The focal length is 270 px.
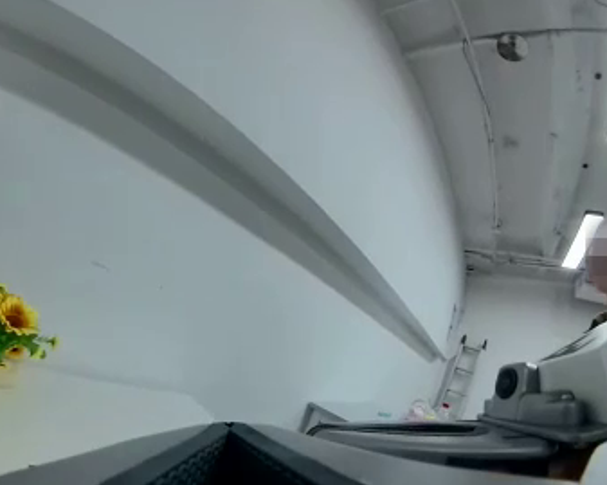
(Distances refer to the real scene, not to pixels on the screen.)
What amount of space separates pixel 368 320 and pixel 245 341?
98.9 centimetres

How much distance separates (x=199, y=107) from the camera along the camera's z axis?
0.584 meters

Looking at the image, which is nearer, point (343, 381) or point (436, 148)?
point (343, 381)

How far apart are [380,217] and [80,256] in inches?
48.13

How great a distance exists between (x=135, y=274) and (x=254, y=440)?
63.2 cm

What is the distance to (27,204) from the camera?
1.248 feet

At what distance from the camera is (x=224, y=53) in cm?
61.0

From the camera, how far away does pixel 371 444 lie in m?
0.097

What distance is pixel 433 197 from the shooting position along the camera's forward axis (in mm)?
2236

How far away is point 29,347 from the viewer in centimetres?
27.5

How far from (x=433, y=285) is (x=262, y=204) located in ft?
6.629

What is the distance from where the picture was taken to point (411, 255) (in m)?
1.778

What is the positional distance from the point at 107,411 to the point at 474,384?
4.941 meters

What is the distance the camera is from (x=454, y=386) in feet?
12.814

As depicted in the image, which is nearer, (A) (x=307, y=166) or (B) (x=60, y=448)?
(B) (x=60, y=448)

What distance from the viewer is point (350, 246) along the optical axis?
114.0cm

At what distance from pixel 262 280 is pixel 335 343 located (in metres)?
0.659

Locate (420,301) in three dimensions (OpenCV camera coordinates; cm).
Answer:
(90.7, 42.4, 207.3)

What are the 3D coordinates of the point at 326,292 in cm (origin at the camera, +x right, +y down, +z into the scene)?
(11.1, 22.6, 124.8)

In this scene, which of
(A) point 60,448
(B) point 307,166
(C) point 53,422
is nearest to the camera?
(A) point 60,448

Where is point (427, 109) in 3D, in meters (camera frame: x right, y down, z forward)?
(1.049, -1.103, 2.232)

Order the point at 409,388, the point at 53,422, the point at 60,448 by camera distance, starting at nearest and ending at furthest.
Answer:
the point at 60,448
the point at 53,422
the point at 409,388

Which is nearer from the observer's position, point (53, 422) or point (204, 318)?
point (53, 422)
